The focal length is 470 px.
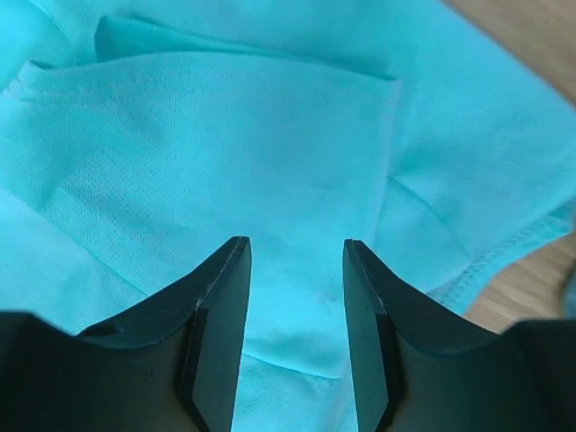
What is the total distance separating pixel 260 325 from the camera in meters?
0.218

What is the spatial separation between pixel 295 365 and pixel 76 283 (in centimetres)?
10.6

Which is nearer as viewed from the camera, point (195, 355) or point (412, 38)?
point (195, 355)

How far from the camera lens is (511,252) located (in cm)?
21.9

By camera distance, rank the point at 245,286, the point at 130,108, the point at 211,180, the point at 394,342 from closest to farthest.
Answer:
1. the point at 394,342
2. the point at 245,286
3. the point at 130,108
4. the point at 211,180

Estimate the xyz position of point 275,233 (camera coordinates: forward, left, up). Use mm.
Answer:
(210, 5, -8)

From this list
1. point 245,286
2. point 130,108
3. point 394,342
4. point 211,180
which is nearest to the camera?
point 394,342

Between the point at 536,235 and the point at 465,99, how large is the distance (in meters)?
0.077

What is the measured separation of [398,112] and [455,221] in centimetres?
5.5

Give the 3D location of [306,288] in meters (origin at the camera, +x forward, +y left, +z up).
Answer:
(0.215, -0.009, -0.033)

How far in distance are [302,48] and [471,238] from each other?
0.110m

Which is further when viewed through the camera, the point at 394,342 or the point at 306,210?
the point at 306,210

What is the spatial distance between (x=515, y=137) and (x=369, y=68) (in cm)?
6.7

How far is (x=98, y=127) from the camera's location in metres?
0.173

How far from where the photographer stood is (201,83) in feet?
0.593

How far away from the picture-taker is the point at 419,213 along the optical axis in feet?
0.682

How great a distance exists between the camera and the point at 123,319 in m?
0.083

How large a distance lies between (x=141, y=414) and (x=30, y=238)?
0.564ft

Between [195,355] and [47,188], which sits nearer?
[195,355]

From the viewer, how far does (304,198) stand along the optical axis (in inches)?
8.15

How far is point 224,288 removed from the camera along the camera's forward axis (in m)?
0.103

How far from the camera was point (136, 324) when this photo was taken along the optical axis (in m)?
0.079

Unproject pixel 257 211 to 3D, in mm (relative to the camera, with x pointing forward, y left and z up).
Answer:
(208, 13, 2)
